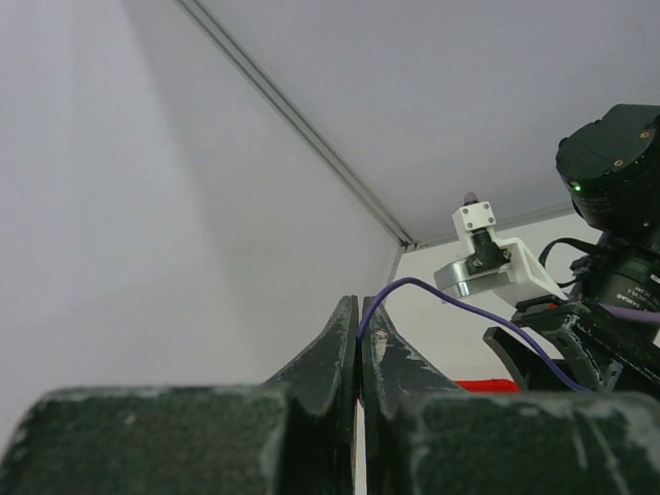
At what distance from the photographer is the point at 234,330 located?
30.74 inches

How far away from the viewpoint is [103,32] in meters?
0.738

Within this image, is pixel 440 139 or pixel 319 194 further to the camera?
pixel 319 194

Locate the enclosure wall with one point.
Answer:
(77,185)

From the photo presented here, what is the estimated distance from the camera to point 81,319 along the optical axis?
63.3 cm

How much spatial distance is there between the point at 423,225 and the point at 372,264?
162mm

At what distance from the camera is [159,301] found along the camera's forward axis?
0.708 meters

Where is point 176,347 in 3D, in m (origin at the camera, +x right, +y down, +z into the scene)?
(-0.236, 0.155, 0.711)

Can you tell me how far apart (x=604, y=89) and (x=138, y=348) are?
82.8 cm

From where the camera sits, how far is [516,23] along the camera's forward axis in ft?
2.170

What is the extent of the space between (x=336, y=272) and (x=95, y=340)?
481 millimetres

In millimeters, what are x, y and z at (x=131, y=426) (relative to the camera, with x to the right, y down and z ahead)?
(-14, 13, 33)

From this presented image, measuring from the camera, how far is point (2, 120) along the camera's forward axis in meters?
0.622

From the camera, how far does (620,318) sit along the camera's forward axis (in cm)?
24.8

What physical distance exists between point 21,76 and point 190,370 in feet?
1.579

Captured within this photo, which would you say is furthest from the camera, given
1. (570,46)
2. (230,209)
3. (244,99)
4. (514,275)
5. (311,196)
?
(311,196)

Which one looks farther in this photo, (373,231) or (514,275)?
(373,231)

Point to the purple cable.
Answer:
(419, 282)

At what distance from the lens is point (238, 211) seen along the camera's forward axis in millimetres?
836
